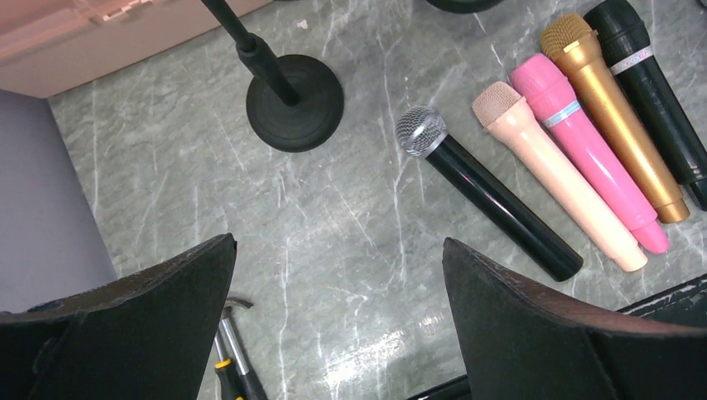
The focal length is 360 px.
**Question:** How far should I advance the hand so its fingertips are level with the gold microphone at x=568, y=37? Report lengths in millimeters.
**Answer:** 267

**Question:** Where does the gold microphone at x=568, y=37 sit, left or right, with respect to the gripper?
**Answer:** right

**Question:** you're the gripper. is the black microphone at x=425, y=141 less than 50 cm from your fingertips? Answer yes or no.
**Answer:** Yes

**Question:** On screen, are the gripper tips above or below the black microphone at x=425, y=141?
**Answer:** Below

